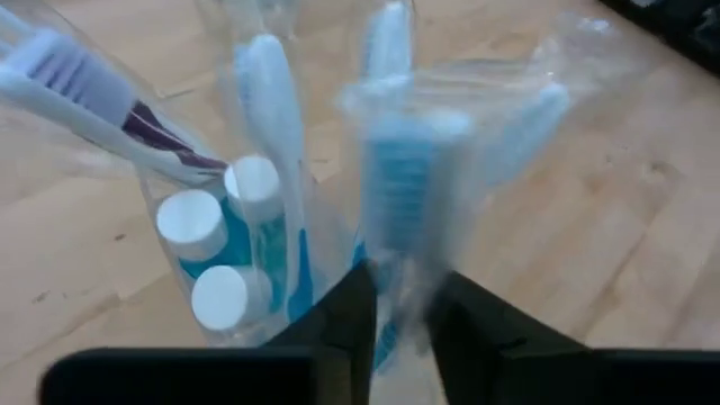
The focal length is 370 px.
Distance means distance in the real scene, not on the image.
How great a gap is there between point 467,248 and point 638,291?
13.2 centimetres

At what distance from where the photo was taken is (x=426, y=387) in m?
0.208

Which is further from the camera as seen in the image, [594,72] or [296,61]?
[594,72]

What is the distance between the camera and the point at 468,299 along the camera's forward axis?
0.250 feet

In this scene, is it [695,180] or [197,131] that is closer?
[197,131]

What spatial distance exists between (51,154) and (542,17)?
51.0 centimetres

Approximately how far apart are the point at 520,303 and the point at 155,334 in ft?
0.737

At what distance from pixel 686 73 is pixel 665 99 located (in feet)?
0.253

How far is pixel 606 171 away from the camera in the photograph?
1.060ft

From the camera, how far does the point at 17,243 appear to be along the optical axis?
209 mm

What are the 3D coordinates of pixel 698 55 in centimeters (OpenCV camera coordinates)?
(40.8, -18.3, 44.0)

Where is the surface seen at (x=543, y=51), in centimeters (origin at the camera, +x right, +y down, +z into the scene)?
(19.5, -16.7, 39.0)

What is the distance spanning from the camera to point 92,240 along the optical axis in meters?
0.217

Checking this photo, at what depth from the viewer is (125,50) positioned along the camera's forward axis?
29.9 cm

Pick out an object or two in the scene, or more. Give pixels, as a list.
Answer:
- wrapped blue-and-white toothbrush [396, 203]

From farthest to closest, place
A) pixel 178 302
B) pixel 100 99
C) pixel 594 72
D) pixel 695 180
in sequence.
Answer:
1. pixel 594 72
2. pixel 695 180
3. pixel 178 302
4. pixel 100 99

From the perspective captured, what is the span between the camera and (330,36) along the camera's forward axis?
0.352 meters

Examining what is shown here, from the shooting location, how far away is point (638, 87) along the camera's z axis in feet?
1.308
